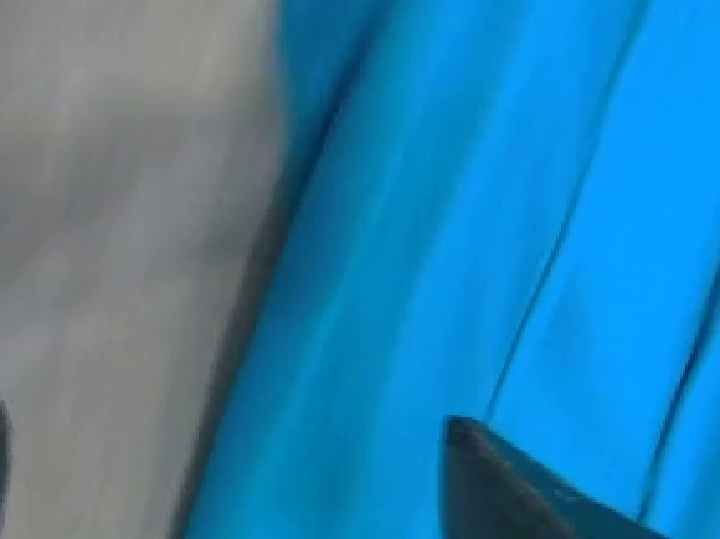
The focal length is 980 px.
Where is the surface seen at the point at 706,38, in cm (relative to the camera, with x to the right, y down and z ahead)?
(8.7, -5.8, 25.9)

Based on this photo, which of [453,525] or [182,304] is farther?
[182,304]

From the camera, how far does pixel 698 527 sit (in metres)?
0.344

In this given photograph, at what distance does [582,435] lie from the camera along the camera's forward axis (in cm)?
29.2

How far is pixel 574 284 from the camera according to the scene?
0.263m

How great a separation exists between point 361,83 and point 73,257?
69 millimetres

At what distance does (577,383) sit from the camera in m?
0.280

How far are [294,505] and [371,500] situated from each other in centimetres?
2.4

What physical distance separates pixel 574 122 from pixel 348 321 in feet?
0.245

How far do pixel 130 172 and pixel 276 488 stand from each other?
0.279ft

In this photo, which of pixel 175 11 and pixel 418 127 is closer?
pixel 175 11

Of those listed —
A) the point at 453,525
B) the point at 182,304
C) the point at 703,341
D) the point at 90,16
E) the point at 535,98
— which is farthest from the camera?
the point at 703,341

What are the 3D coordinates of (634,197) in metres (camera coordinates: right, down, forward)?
(0.071, -0.019, 0.265)

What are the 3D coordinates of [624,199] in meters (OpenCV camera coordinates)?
(0.069, -0.018, 0.264)

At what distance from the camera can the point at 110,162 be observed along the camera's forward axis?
179mm

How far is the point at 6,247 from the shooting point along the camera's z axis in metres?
0.173

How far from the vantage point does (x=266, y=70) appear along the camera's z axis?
0.192m

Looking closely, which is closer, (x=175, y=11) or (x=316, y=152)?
(x=175, y=11)

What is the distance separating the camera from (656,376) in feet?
0.985

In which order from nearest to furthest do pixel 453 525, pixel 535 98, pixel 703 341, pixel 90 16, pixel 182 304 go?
pixel 453 525, pixel 90 16, pixel 182 304, pixel 535 98, pixel 703 341

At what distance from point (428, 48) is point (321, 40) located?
2.7 cm

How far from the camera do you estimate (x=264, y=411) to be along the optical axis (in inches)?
8.43

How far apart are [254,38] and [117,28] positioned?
0.092ft
